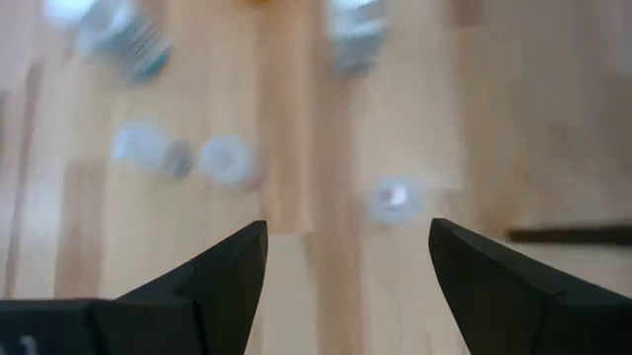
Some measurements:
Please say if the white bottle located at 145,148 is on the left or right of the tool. Left
